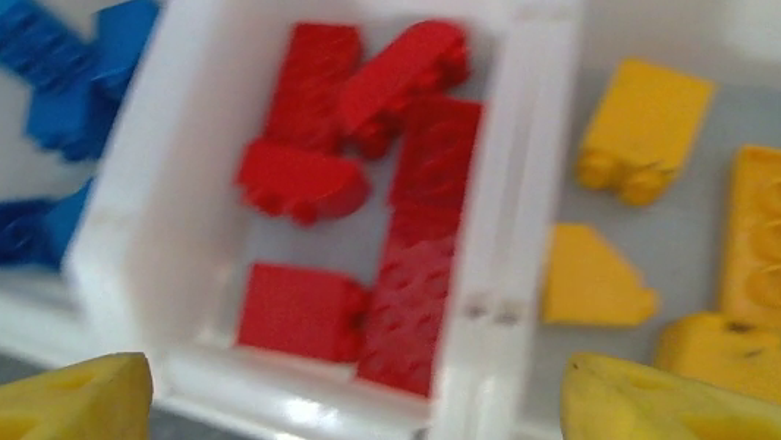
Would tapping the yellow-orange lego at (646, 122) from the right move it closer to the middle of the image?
yes
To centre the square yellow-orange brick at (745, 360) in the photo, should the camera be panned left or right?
right
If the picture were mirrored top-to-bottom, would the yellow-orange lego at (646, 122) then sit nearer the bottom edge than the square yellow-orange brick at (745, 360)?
yes
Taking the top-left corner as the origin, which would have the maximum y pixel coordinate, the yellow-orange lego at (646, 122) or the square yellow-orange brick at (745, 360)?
the square yellow-orange brick
